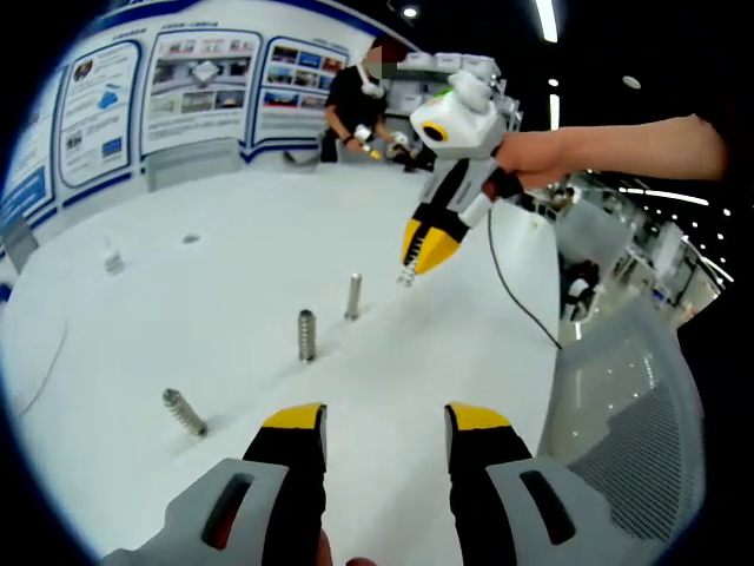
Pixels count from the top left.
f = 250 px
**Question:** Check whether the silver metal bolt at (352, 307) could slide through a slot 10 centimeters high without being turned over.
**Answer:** Yes

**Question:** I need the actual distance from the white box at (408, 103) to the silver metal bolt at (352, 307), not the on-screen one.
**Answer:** 267.6 centimeters

